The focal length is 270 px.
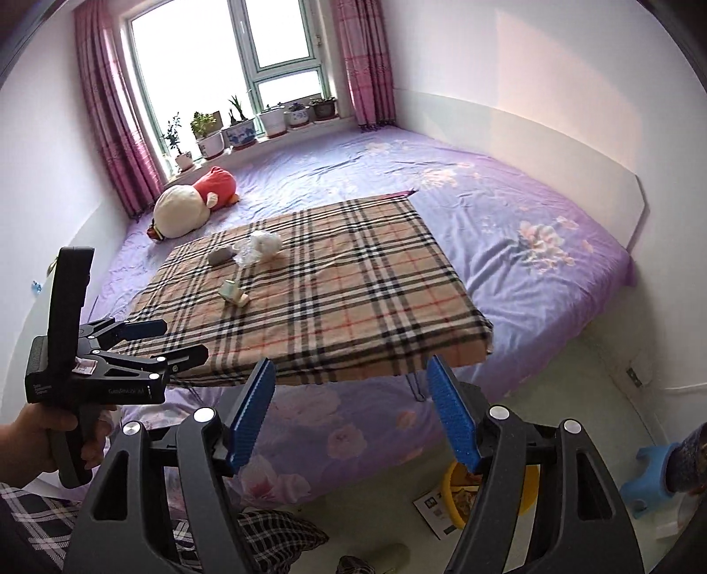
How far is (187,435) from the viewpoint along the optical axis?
66 millimetres

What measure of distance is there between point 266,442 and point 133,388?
38.9 centimetres

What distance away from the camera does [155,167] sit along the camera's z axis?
1.41m

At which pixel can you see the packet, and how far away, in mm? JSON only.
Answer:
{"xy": [233, 293], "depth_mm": 343}

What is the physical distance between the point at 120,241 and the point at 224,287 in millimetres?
1566

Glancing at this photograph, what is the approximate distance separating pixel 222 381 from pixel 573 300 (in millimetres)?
784

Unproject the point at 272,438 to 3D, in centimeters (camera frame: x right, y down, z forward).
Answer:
(-15.2, 28.0, 44.5)

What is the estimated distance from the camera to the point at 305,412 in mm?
478

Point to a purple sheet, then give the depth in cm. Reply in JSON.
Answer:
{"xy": [507, 230], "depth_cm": 79.0}

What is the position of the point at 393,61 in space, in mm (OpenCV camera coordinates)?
(288, -1642, 1419)

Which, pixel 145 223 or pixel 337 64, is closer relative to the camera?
pixel 145 223

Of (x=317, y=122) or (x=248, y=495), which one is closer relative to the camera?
(x=248, y=495)

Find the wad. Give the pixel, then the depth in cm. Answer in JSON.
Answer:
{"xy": [264, 243], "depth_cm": 41.0}

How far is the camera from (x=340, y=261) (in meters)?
0.39

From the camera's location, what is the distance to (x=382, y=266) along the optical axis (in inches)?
14.32

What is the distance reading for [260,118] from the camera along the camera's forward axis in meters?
1.56

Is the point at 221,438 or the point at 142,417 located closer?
the point at 221,438

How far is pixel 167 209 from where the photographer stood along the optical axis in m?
1.03

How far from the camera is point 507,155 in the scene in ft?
3.39

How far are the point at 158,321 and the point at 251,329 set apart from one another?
0.12 m
